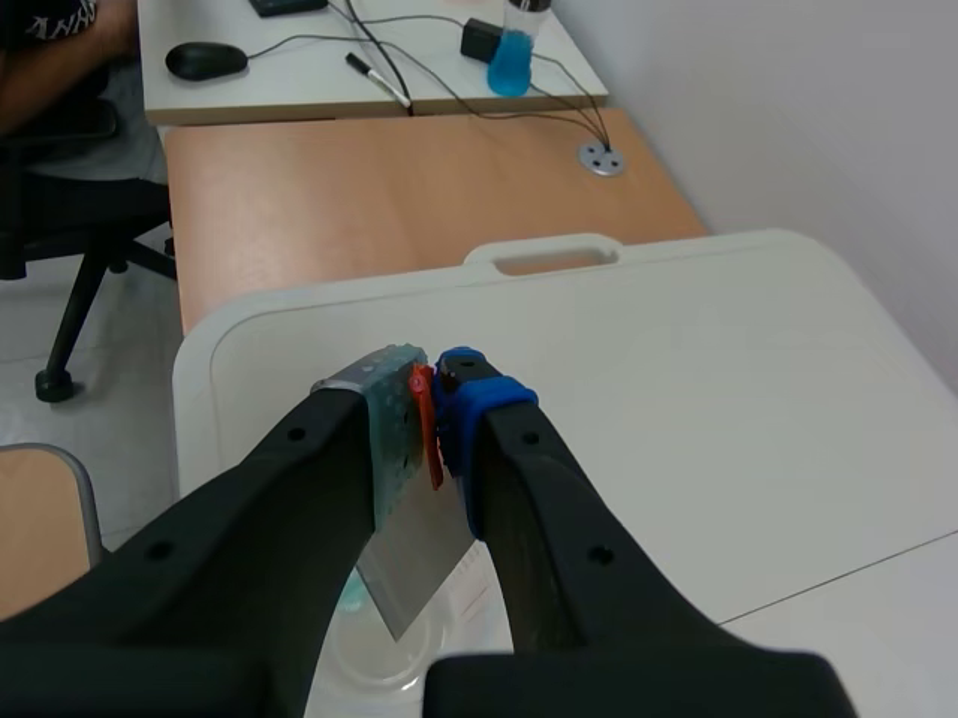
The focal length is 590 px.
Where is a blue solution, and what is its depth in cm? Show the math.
Pixel: (511, 68)
Opposite edges: (492, 62), (530, 64)
Size in pixels = √((530 − 492)² + (64 − 62)²) = 38 px
Actual size ≈ 5.8 cm
Depth = focal length × actual size / size in pixels = 590 × 5.8 / 38 = 90.1 cm
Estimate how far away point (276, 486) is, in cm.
7.7
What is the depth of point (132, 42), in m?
0.843
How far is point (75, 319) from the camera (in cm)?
117.2
